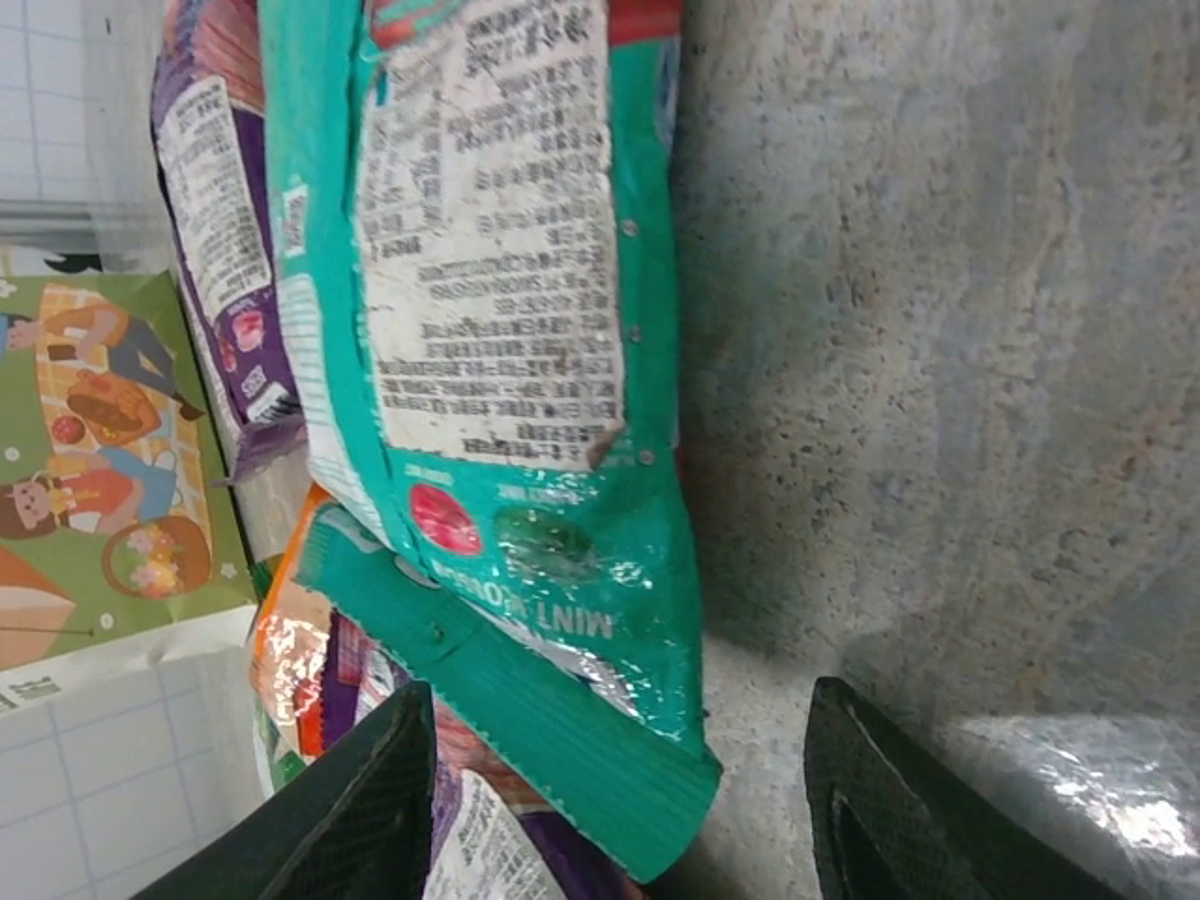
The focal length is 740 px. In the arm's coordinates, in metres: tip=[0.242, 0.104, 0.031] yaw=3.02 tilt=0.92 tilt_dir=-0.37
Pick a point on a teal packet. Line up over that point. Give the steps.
Teal packet: pixel (469, 150)
Where the gripper would land: (652, 705)
Offset right in the picture: about -0.023 m
Offset up in the picture: about 0.071 m
Picture right, in the arm's axes = (cos(yaw), sin(yaw)) = (cos(3.02), sin(3.02)) = (-0.993, 0.121)
Picture up, in the arm's axes = (-sin(yaw), cos(yaw)) = (-0.121, -0.993)
Move = offset right * picture right + offset up * picture up = -0.023 * (-0.993, 0.121) + 0.071 * (-0.121, -0.993) = (0.014, -0.073) m
Goal = tip + move = (0.242, 0.104) + (0.014, -0.073) = (0.256, 0.031) m
Distance to move = sqrt(0.014^2 + (-0.073)^2) = 0.074 m
Lined up to begin with (within 0.02 m)? 0.074 >= 0.02, so no
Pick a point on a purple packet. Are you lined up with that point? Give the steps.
Purple packet: pixel (207, 98)
Where the gripper would land: (652, 705)
Offset right in the picture: about -0.170 m
Offset up in the picture: about 0.102 m
Picture right, in the arm's axes = (cos(yaw), sin(yaw)) = (cos(3.02), sin(3.02)) = (-0.993, 0.121)
Picture up, in the arm's axes = (-sin(yaw), cos(yaw)) = (-0.121, -0.993)
Move = offset right * picture right + offset up * picture up = -0.170 * (-0.993, 0.121) + 0.102 * (-0.121, -0.993) = (0.156, -0.122) m
Goal = tip + move = (0.242, 0.104) + (0.156, -0.122) = (0.398, -0.018) m
Distance to move = sqrt(0.156^2 + (-0.122)^2) = 0.198 m
Lined up (within 0.02 m)? 0.198 >= 0.02, so no
